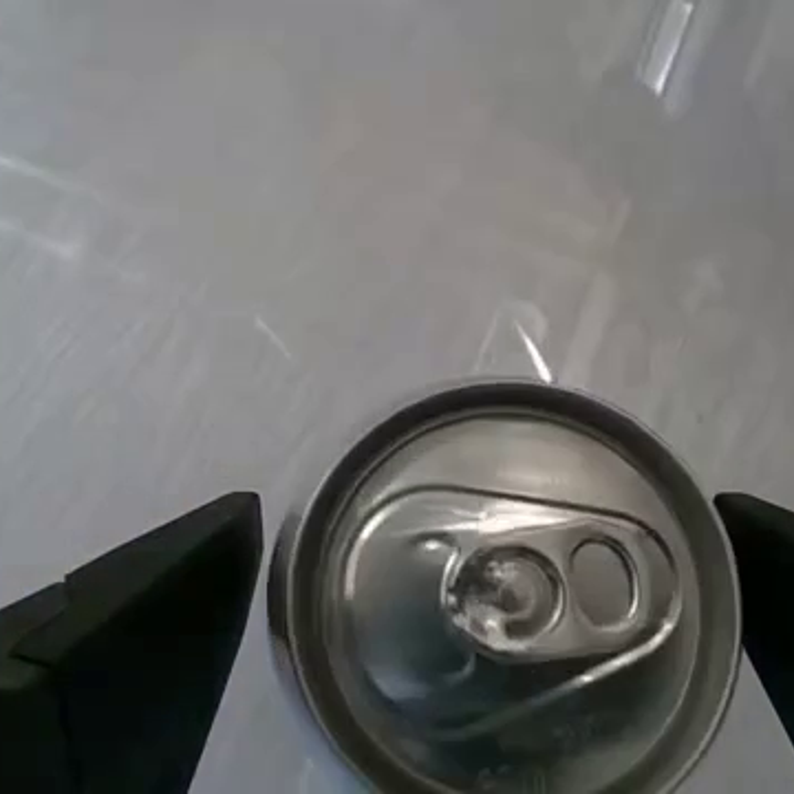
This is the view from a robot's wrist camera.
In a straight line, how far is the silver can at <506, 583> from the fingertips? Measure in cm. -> 1.7 cm
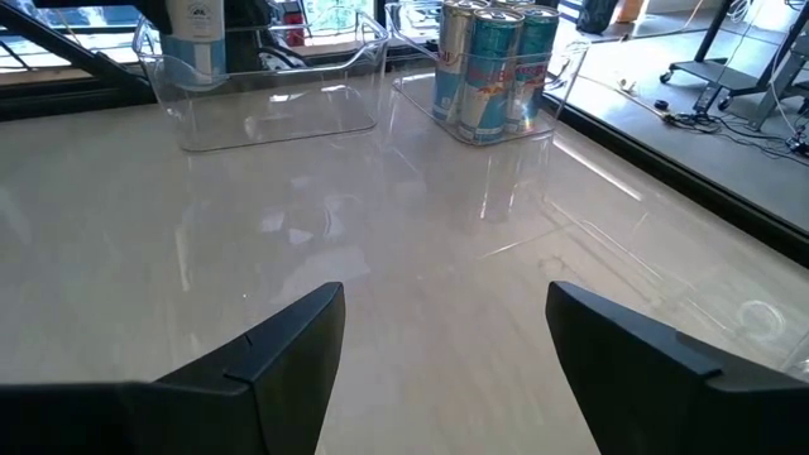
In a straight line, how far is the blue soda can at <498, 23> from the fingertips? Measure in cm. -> 37.9 cm
